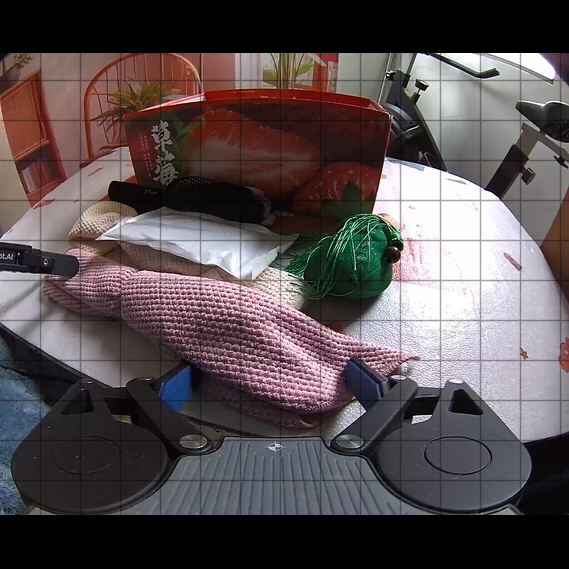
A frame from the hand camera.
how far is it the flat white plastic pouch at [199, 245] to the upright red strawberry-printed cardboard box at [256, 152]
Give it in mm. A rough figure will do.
125

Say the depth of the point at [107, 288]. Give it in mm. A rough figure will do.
171

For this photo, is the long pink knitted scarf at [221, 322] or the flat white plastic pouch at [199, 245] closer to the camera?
long pink knitted scarf

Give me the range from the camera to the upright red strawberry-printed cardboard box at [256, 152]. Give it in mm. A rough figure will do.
245

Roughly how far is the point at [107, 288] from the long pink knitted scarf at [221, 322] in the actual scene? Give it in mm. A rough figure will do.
109

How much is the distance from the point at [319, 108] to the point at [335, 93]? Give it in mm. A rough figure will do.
227

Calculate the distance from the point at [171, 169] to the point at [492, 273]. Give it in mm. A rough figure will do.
408

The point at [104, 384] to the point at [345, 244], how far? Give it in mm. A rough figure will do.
194

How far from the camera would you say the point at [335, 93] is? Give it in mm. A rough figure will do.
333

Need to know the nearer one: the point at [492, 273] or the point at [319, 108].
point at [319, 108]

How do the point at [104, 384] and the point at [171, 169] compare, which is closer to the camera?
point at [104, 384]

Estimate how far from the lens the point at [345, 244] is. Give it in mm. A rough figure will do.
169

